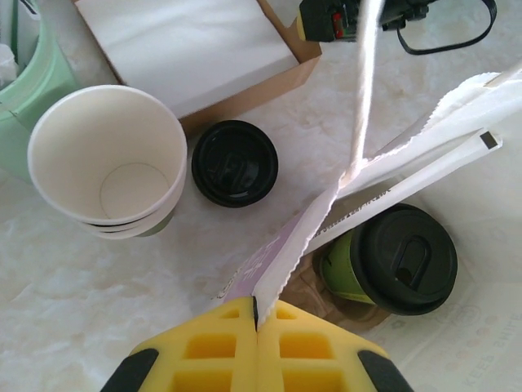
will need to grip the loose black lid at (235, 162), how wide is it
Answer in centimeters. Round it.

9 cm

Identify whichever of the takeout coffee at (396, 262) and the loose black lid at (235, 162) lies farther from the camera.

the loose black lid

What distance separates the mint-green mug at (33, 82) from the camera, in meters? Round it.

0.20 m

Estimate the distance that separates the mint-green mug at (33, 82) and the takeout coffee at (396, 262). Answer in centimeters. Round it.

27 cm

